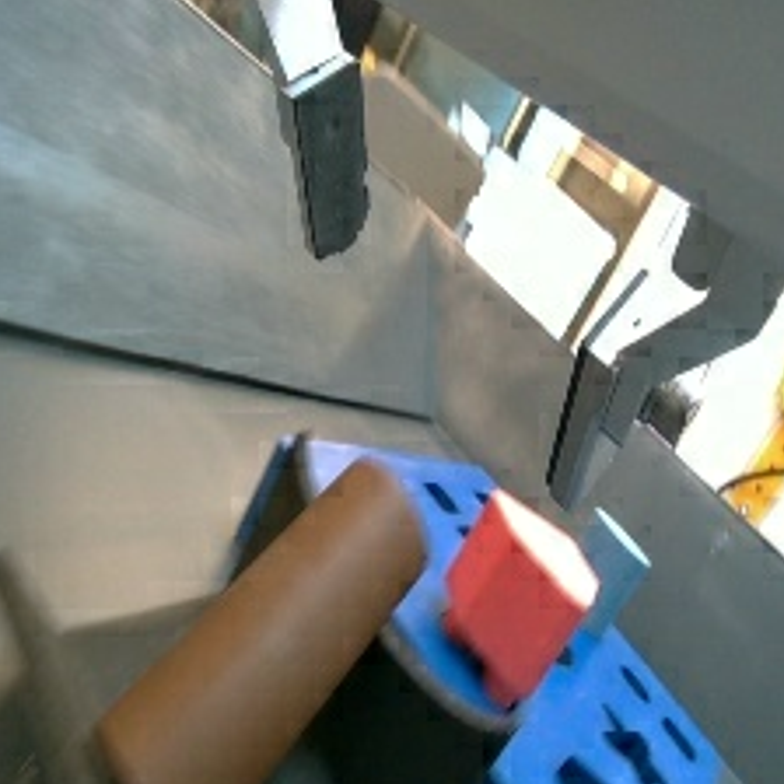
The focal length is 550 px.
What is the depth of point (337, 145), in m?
0.166
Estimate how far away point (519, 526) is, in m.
0.230
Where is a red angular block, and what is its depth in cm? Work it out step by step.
Position in the image: (519, 586)
Edge pixels: (454, 565), (564, 639)
Span in pixels = sqrt((564 - 454)^2 + (639 - 565)^2) = 133 px
True span ≈ 5.3 cm
Distance from the camera = focal length * true span / span in pixels = 550 * 5.3 / 133 = 21.9 cm
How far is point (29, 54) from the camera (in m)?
0.295
